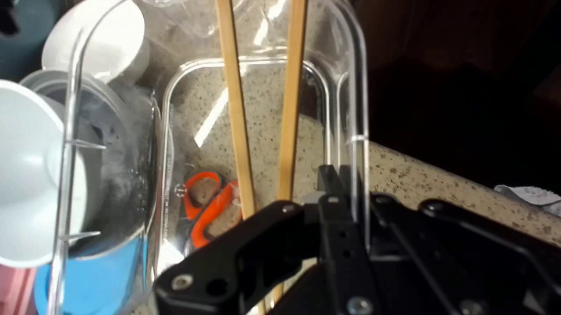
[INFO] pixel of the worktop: (411, 185)
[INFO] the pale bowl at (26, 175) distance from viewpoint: 303 mm
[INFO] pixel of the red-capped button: can't see any red-capped button
